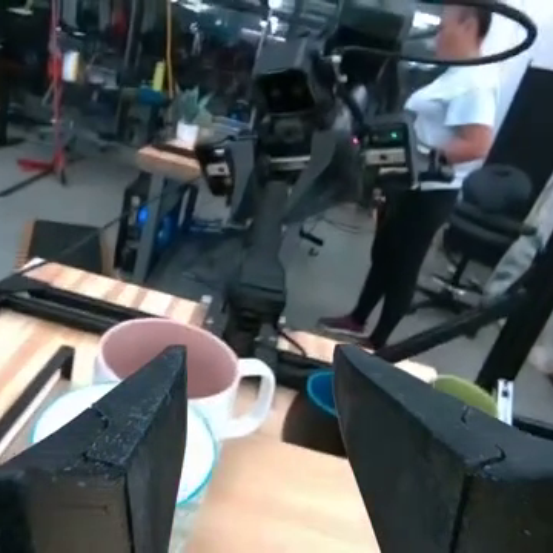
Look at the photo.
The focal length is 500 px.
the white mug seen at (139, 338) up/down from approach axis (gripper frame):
Down 10 cm
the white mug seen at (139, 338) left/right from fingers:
Left 6 cm
